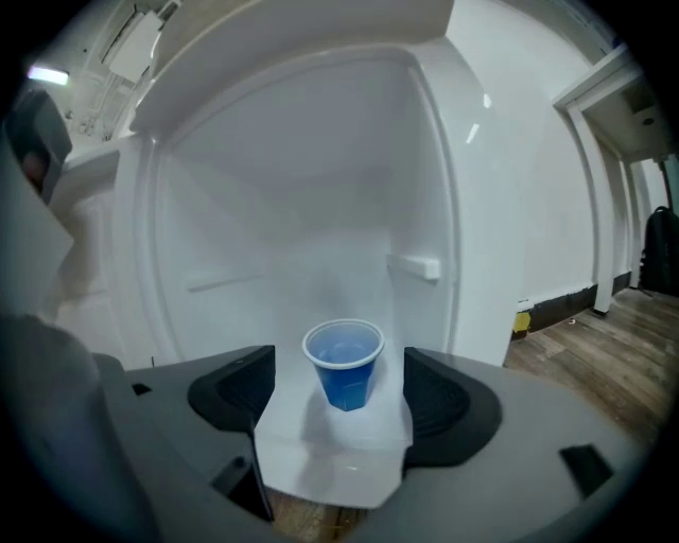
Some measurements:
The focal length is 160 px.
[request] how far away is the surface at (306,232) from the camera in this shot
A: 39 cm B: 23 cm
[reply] B
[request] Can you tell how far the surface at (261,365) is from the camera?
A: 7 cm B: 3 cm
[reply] A
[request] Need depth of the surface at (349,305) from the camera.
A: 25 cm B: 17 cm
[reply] A
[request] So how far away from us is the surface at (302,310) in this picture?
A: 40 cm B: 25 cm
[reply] B
